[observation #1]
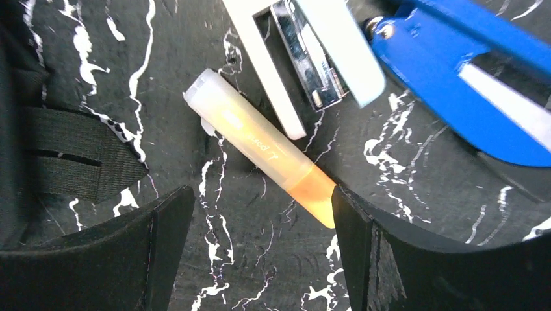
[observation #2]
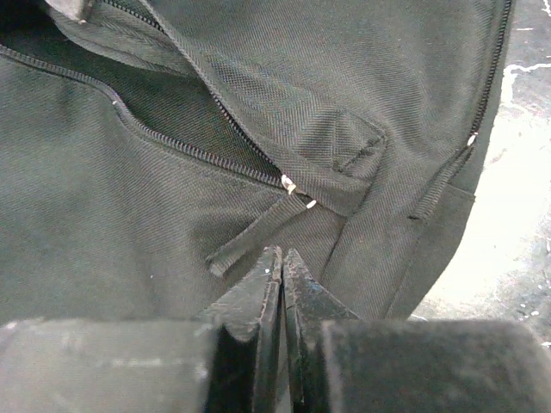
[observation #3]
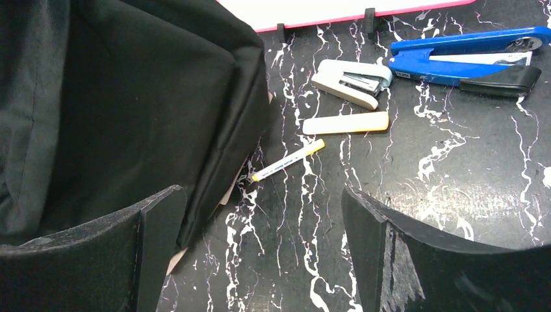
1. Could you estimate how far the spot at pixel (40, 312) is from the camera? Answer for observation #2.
203 millimeters
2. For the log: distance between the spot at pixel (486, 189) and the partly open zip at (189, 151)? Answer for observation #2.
188 millimeters
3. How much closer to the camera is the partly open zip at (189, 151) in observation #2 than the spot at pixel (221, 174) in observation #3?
196 millimeters
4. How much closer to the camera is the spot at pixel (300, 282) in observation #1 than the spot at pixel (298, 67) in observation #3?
248 millimeters
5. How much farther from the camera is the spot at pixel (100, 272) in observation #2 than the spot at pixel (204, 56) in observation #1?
48 millimeters
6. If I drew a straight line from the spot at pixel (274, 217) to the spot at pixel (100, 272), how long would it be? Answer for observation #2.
99 millimeters
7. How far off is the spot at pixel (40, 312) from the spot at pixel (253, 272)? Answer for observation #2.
157 millimeters
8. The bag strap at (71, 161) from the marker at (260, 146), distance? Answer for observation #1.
113 millimeters
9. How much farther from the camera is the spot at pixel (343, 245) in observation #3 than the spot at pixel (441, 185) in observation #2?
179 millimeters
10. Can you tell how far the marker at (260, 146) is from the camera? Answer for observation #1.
155 millimeters
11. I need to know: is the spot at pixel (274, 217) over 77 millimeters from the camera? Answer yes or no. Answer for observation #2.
yes
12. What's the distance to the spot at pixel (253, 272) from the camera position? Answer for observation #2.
110 millimeters
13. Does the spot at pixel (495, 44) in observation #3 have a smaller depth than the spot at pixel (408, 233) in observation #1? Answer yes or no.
no
